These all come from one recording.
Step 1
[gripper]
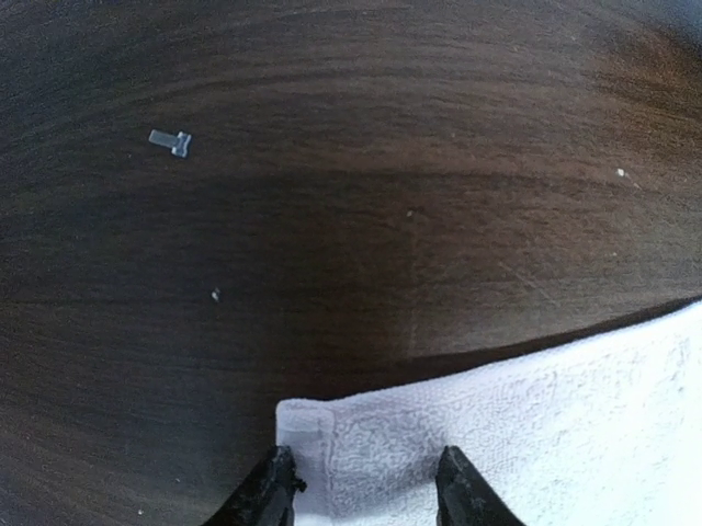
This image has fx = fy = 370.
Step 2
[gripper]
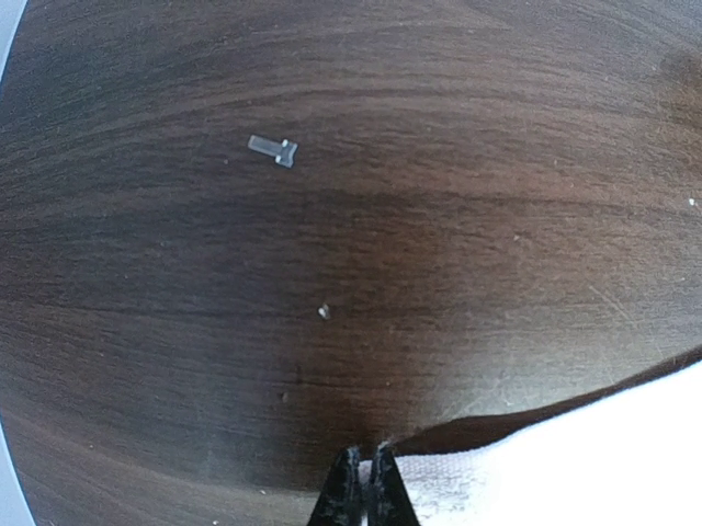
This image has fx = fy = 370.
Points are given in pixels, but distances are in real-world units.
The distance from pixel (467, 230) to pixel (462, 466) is 69 mm.
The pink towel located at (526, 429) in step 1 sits 98 mm from the camera.
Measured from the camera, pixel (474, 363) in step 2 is 96 mm away.
